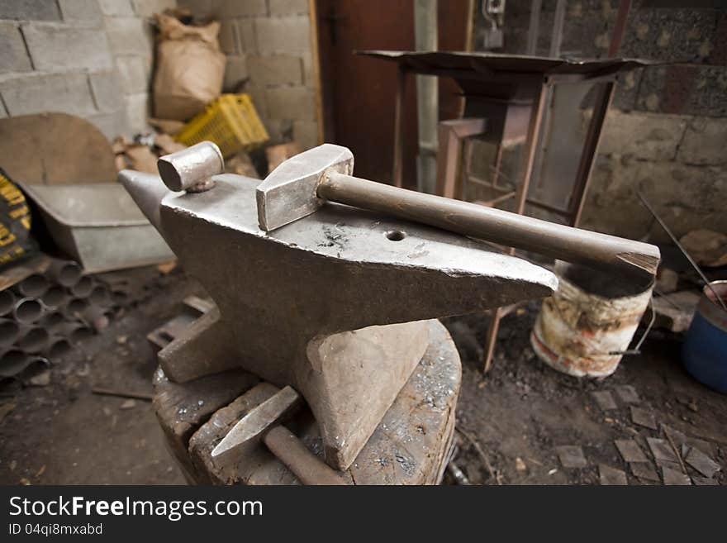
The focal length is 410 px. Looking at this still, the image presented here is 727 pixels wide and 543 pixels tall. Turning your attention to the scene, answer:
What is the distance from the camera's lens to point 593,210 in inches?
135

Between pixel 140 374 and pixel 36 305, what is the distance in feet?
2.52

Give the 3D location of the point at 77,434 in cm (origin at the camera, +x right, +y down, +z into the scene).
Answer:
(-166, 94, 239)

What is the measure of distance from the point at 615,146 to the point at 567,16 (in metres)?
1.01

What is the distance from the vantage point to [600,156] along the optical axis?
324 cm

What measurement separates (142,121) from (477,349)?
12.0 ft

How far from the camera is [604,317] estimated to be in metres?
2.29

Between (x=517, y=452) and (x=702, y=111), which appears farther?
(x=702, y=111)

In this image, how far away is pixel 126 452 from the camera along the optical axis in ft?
7.59

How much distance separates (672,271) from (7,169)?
467cm

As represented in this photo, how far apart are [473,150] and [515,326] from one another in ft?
5.58

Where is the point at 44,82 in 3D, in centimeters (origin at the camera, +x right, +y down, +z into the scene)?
(-231, -137, 298)

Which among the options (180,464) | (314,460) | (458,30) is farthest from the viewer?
(458,30)

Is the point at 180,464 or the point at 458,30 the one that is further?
the point at 458,30

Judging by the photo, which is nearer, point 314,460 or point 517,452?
point 314,460

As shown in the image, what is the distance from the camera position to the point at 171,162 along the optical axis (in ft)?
3.80

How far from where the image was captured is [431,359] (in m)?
1.53

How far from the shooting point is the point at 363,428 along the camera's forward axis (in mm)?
1169

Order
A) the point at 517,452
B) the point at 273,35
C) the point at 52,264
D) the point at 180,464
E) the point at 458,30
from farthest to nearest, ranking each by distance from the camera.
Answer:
the point at 273,35 → the point at 458,30 → the point at 52,264 → the point at 517,452 → the point at 180,464

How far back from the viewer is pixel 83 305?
115 inches

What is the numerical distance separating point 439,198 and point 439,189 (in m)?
1.29

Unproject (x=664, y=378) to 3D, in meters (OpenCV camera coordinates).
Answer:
(1.89, 0.67, 2.58)
